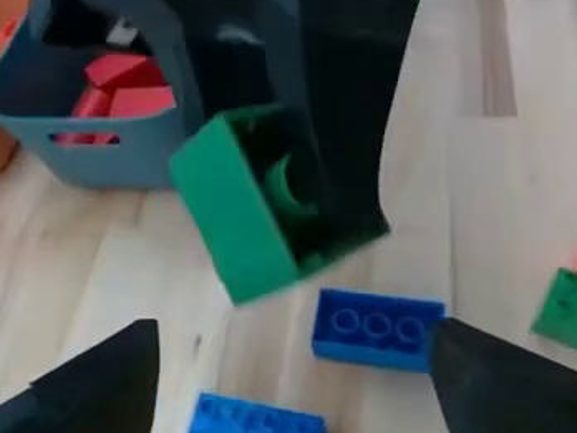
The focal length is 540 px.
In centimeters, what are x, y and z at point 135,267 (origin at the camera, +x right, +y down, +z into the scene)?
(-9.8, 3.3, 33.4)

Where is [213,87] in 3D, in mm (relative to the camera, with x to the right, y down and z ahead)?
(-18, -30, 125)

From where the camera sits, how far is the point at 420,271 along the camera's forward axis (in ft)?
1.034

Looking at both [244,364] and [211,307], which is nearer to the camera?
[244,364]

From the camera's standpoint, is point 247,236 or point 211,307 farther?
point 211,307

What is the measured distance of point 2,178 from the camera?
1.287 feet

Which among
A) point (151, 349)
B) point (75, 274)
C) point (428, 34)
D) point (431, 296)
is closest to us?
point (151, 349)

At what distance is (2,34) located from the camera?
19.36 inches

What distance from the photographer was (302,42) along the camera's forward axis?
0.312 feet

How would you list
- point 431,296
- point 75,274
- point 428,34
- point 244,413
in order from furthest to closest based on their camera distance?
1. point 428,34
2. point 75,274
3. point 431,296
4. point 244,413

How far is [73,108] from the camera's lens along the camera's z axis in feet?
1.363

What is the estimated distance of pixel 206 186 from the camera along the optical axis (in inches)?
3.99

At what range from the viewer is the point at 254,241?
3.86 inches

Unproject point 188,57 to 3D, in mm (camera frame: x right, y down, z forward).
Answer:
(-23, -36, 123)

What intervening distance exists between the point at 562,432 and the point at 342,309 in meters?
0.214

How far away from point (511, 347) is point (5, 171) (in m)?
0.399

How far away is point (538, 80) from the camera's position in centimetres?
39.8

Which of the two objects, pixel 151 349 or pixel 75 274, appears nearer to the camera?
pixel 151 349

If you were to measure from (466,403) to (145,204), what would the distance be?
0.304m

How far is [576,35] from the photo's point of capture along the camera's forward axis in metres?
0.421

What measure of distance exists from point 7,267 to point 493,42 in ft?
1.272

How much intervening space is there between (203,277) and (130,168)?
85 mm

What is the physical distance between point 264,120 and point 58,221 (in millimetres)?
302
